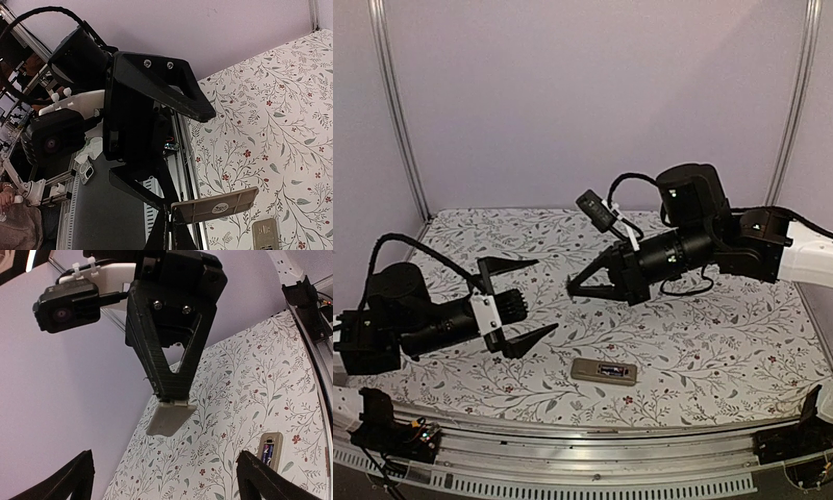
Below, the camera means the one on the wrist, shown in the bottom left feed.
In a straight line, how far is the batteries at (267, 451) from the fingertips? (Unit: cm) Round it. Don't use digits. Twenty-nine centimetres
